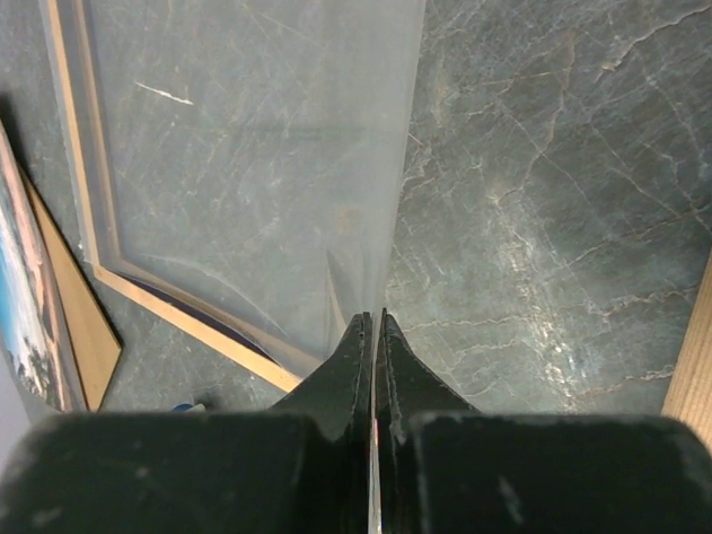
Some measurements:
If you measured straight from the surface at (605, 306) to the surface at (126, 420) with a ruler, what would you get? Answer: 6.7 in
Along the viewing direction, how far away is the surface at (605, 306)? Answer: 6.7 in
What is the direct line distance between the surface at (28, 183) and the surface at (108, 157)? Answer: 7.5 in
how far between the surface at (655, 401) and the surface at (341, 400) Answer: 5.5 in
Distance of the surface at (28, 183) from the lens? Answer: 20.4 in
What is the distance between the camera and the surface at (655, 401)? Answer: 6.5 in
